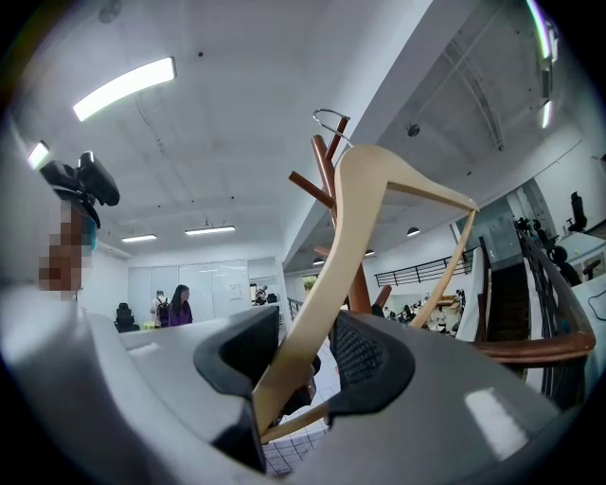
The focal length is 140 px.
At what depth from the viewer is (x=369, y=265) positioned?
7371 mm

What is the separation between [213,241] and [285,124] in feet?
14.114

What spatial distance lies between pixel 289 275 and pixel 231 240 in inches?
139.05

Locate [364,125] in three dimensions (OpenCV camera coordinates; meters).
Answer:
(0.334, -0.648, 0.657)

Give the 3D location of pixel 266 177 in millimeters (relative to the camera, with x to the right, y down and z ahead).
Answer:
(-876, -1381, 3015)

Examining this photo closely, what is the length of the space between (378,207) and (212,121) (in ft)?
8.959

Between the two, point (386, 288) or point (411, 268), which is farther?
point (411, 268)

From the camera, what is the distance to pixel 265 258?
4361 mm

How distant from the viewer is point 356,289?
20.2 centimetres

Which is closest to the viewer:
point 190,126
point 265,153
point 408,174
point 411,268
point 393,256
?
point 408,174

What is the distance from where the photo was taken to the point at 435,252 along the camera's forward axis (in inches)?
174.89

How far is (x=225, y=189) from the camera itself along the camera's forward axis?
10.134 ft

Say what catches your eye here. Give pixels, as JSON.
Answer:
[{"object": "clothes hanger", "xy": [331, 276]}]

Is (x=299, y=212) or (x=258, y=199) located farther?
(x=258, y=199)

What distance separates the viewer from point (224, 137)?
75.57 inches

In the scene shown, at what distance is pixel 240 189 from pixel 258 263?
91.81 inches

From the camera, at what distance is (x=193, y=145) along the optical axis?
184.0 cm

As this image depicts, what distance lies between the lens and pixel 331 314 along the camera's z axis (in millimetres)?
89
